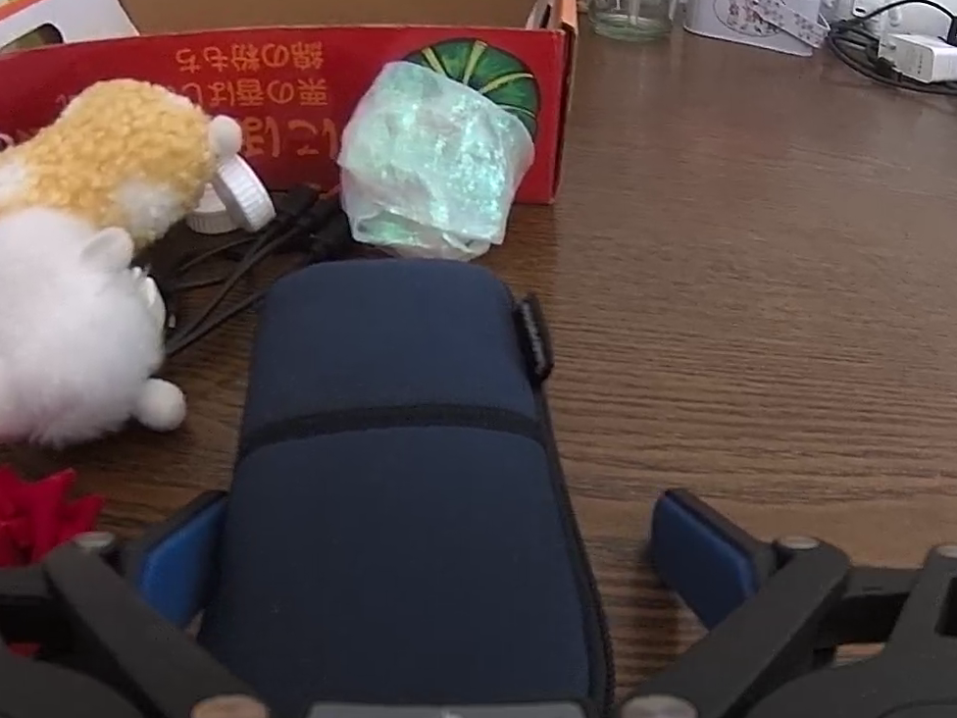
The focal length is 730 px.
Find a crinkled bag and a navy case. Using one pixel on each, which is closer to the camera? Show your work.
Crinkled bag: at (436, 170), depth: about 21.7 cm
Navy case: at (397, 455), depth: about 14.1 cm
Depths: 14.1 < 21.7
Closer: navy case
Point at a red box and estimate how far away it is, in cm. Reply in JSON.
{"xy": [249, 80], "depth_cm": 25.8}
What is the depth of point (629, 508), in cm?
16.8
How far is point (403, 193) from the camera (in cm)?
21.8
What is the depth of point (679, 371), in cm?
20.7
